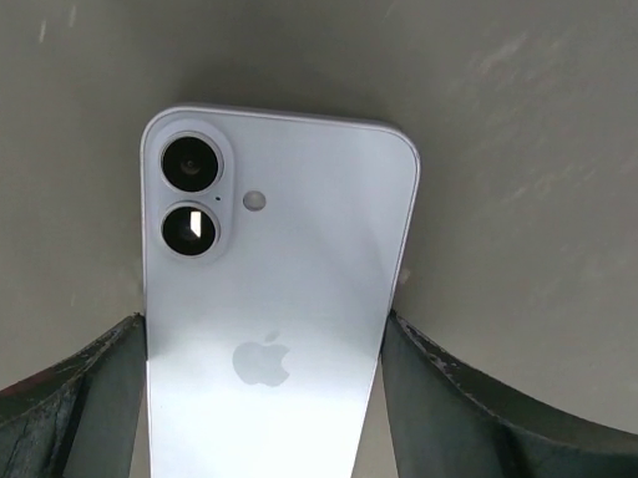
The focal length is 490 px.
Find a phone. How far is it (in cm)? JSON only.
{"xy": [276, 213], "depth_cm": 12.6}
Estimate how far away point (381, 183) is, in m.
0.123
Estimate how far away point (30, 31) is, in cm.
12.9
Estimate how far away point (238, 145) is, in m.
0.119
